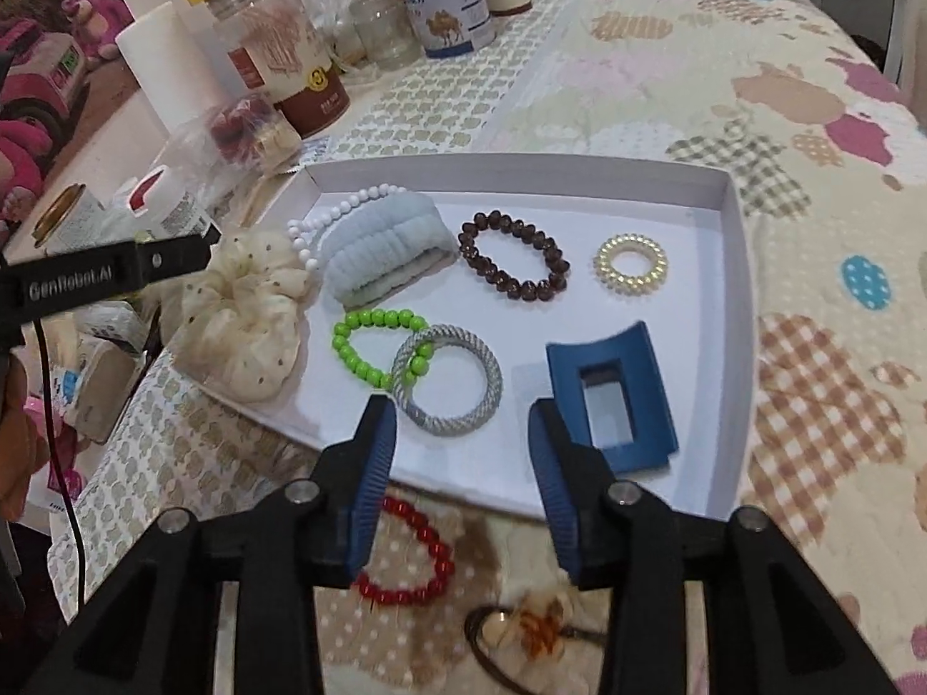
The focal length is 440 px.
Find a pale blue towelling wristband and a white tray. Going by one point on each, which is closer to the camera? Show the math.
Pale blue towelling wristband: at (381, 251), depth ≈ 26.1 cm
White tray: at (727, 251), depth ≈ 22.1 cm
Depths: 22.1 < 26.1
Closer: white tray
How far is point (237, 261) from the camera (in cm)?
27.7
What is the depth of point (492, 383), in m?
0.218
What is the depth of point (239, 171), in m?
0.401
